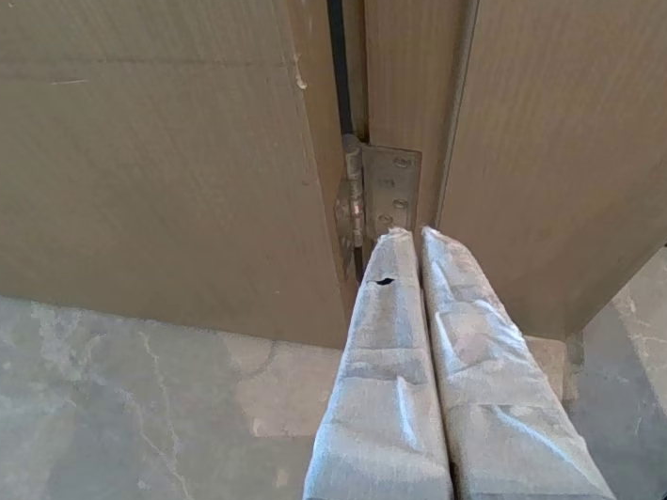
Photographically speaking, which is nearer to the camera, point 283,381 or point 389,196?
point 389,196

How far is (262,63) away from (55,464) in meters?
0.595

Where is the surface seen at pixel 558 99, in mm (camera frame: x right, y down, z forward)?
(129, -86, 346)

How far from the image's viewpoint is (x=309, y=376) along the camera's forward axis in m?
0.723

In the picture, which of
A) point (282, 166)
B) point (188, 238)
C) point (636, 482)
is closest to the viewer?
point (282, 166)

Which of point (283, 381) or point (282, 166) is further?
point (283, 381)

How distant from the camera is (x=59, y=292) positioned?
2.351 ft

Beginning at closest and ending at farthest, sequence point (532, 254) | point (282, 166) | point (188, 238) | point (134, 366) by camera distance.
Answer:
point (282, 166) → point (188, 238) → point (532, 254) → point (134, 366)

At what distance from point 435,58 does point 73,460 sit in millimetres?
597

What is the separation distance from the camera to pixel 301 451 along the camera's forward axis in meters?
0.683

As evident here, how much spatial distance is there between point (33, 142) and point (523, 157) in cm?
31.3

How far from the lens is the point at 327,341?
0.701m

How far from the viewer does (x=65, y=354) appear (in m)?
0.745

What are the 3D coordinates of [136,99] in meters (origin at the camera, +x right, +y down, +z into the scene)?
(-0.101, -0.078, 0.326)

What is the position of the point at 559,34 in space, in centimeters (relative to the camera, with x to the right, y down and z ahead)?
(11.3, -10.7, 30.3)

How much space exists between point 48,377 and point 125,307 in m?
0.127

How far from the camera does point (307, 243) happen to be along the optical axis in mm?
453

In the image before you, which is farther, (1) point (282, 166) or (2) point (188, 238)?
(2) point (188, 238)

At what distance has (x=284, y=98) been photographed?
0.300 metres

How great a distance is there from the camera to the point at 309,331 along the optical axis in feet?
2.205

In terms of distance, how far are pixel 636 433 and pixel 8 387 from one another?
0.735 meters

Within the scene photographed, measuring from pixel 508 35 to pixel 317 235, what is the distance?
188mm

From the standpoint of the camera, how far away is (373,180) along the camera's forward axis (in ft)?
1.608
